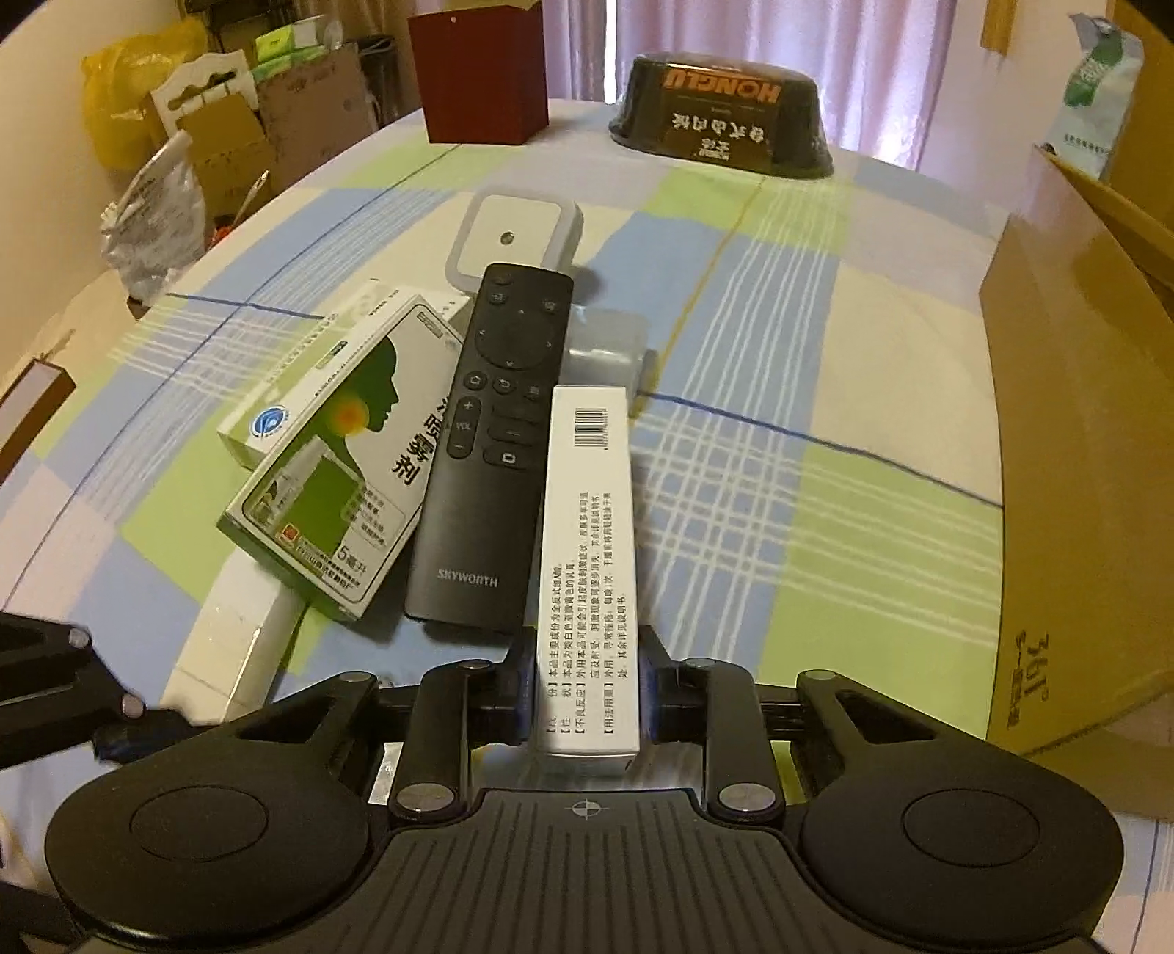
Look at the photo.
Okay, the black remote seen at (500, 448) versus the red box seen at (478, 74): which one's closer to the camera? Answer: black remote
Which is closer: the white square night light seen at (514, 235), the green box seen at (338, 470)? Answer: green box
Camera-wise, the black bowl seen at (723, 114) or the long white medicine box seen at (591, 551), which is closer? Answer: long white medicine box
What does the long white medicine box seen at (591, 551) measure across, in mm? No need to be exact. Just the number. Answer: 23
